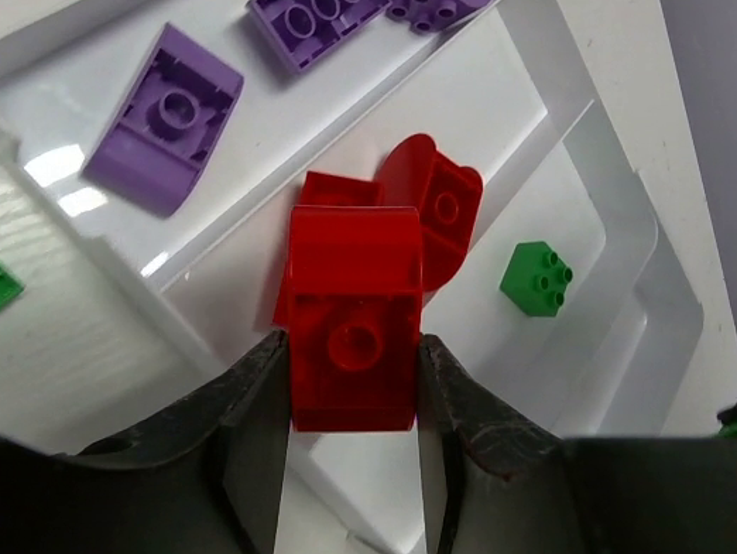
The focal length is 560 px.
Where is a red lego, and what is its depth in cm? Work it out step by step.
Location: (355, 257)
Endpoints: (354, 208), (354, 430)
Span in the image = 430 − 208 = 222 px
Real span ≈ 5.5 cm
Depth = focal length × real span ÷ span in the image = 560 × 5.5 ÷ 222 = 13.9 cm
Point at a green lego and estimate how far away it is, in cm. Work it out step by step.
Location: (537, 277)
Endpoints: (524, 312), (550, 248)
Span in the image = √((550 − 524)² + (312 − 248)²) = 69 px
Real span ≈ 4.0 cm
Depth = focal length × real span ÷ span in the image = 560 × 4.0 ÷ 69 = 32.5 cm
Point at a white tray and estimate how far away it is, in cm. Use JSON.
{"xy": [500, 88], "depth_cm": 32.0}
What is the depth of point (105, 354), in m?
0.193
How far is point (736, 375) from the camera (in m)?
0.529
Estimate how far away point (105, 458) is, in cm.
6.4
